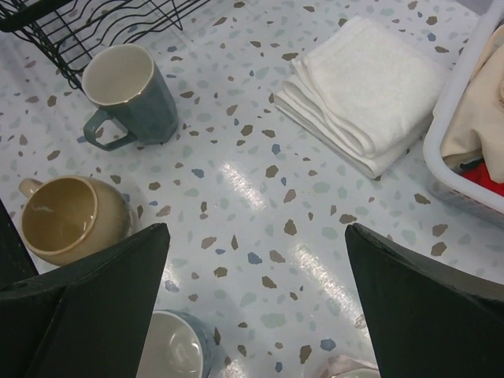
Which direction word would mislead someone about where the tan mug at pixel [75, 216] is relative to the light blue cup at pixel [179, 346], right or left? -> right
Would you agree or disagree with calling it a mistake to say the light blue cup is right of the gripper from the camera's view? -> agree
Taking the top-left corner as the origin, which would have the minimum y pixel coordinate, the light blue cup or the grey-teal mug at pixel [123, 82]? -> the grey-teal mug
